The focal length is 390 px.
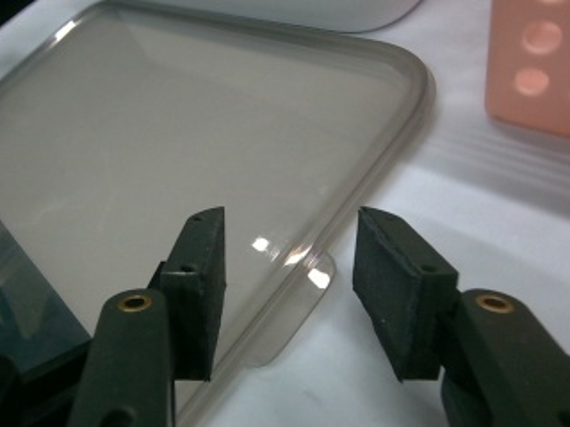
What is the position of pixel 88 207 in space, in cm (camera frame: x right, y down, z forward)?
(-9.7, -0.3, 18.3)

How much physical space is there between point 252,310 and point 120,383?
8.2cm

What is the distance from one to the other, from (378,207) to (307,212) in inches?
1.00

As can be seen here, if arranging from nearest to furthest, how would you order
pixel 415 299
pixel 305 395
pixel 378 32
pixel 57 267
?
1. pixel 415 299
2. pixel 305 395
3. pixel 57 267
4. pixel 378 32

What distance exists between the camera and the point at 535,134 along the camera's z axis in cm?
13.7

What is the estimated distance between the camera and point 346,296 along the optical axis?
0.410ft

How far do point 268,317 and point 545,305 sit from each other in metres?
0.079

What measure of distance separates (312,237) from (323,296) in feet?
0.072

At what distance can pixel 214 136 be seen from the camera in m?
0.184

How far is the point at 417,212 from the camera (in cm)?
13.4

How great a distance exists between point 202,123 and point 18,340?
0.413ft

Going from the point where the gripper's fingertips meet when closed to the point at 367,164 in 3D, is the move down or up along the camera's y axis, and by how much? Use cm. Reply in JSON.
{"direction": "up", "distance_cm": 2.7}

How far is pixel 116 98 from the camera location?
23.0cm

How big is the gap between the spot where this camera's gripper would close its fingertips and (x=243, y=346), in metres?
0.039

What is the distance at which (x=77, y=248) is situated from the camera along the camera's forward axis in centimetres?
17.0

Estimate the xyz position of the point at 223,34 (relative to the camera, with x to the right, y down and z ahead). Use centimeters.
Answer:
(-3.8, -10.9, 23.2)

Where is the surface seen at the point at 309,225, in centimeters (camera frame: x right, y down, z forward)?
(0.8, 0.4, 14.2)

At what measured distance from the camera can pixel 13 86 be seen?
287 millimetres

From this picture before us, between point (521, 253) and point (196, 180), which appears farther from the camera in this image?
point (196, 180)

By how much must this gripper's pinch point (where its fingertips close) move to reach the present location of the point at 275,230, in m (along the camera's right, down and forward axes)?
(-0.005, -0.002, 0.032)

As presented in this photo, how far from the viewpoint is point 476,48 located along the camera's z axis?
0.166 metres

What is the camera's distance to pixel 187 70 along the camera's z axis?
0.223 metres

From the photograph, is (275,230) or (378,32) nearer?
(275,230)

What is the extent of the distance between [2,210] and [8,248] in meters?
0.032

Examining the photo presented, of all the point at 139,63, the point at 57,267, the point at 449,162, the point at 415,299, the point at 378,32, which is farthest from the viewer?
the point at 139,63

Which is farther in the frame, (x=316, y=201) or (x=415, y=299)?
(x=316, y=201)

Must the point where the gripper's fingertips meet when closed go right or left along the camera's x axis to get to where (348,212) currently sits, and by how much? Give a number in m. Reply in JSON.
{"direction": "right", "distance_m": 0.021}
